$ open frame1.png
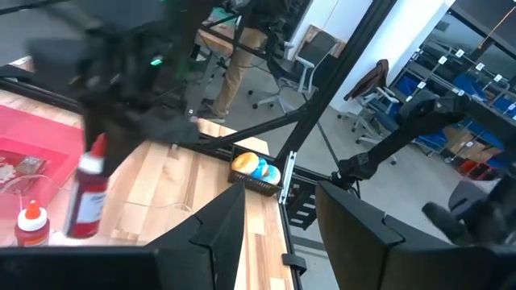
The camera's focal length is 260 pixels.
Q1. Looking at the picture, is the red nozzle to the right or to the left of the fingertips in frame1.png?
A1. left

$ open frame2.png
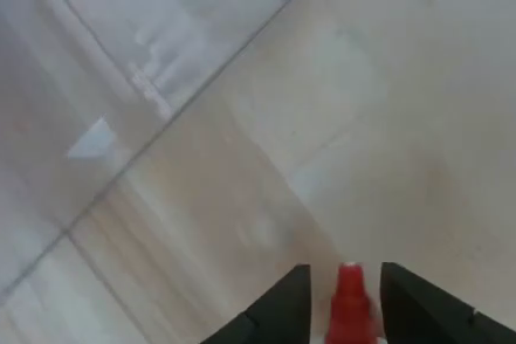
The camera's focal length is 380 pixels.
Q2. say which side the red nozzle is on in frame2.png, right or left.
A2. right

